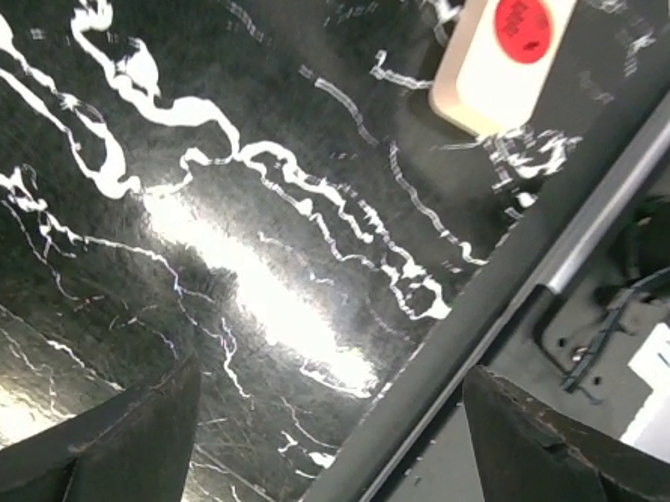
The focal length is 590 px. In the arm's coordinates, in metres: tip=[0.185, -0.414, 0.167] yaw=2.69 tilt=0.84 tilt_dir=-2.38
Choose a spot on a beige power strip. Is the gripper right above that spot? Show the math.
Beige power strip: pixel (497, 61)
Going straight down, the gripper lands at: (224, 314)
Gap right in the picture ≈ 0.129 m
Gap up in the picture ≈ 0.128 m
Picture right, in the arm's axes = (cos(yaw), sin(yaw)) = (cos(2.69), sin(2.69)) = (-0.900, 0.436)
Picture up, in the arm's axes = (-sin(yaw), cos(yaw)) = (-0.436, -0.900)
Move = gap right · picture right + gap up · picture up = 0.129 · (-0.900, 0.436) + 0.128 · (-0.436, -0.900) = (-0.172, -0.059) m
New position = tip + move = (0.185, -0.414) + (-0.172, -0.059) = (0.013, -0.473) m
Distance to move = √((-0.172)² + (-0.059)²) = 0.182 m
Lined up (within 0.02 m)? 0.182 ≥ 0.02, so no
